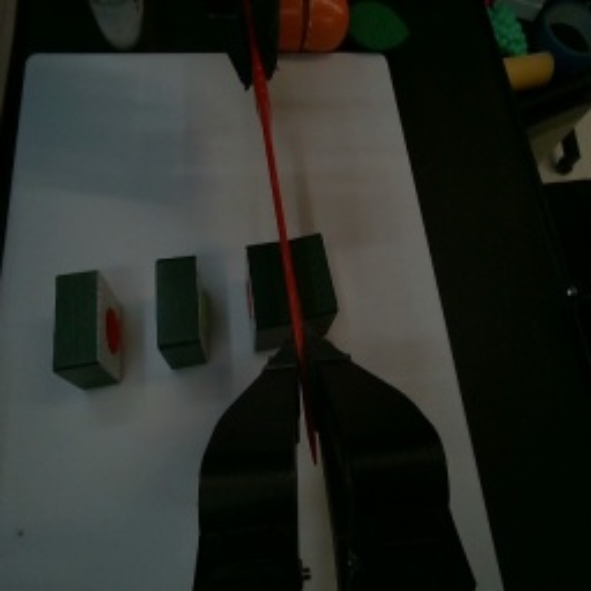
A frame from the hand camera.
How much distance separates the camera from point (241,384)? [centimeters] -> Roughly 19.5 centimeters from the viewpoint.
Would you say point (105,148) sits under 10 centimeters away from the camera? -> no
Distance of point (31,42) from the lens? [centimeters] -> Around 25.3 centimeters.
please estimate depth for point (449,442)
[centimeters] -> Roughly 19.8 centimeters from the viewpoint.
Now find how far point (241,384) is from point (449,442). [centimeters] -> Around 11.8 centimeters.
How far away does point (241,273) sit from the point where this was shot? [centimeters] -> About 21.6 centimeters.
